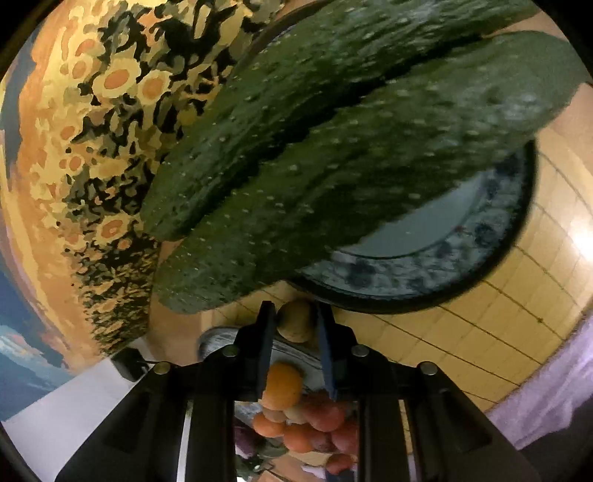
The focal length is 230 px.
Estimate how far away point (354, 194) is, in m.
0.052
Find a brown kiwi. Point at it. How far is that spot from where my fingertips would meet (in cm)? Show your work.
Where the fingertips would meet: pixel (299, 311), depth ≈ 12.9 cm
Brown kiwi: pixel (296, 323), depth ≈ 11.4 cm
Ahead = object depth − fingertip depth = 11.4 − 12.9 = -1.5 cm
Right of the fingertips ≈ -0.1 cm
Down from the fingertips ≈ 0.3 cm
Total distance = √(ahead² + right² + down²) = √((-1.5)² + (-0.1)² + 0.3²) = 1.5 cm
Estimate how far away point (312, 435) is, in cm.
14.1
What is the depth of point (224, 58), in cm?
9.0
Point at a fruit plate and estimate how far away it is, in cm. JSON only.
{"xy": [211, 335], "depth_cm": 16.3}
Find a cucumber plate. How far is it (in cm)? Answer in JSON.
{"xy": [426, 274], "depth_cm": 8.8}
